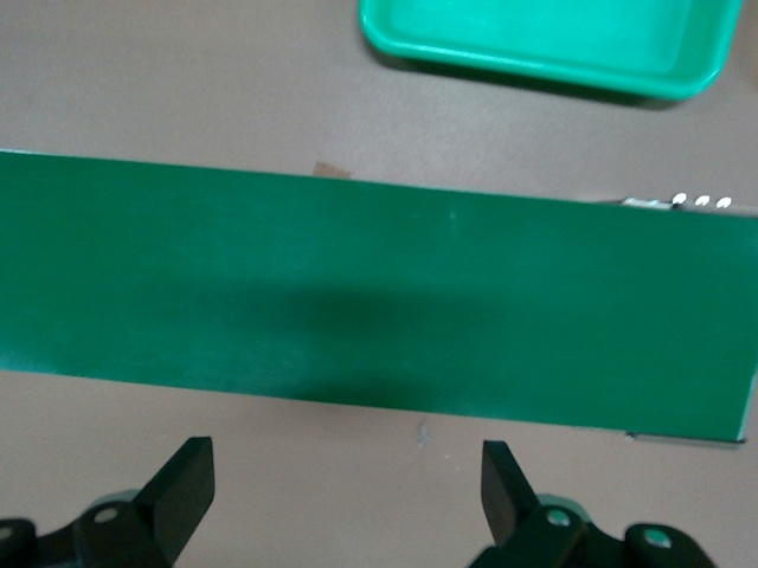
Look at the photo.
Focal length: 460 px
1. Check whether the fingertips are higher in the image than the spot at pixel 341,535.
Yes.
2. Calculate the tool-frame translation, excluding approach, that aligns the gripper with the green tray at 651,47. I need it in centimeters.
Move the gripper 20.9 centimeters to the right and 21.2 centimeters up.
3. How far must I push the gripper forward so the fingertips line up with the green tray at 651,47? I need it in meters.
Estimated 0.190 meters.
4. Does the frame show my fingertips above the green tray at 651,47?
No.
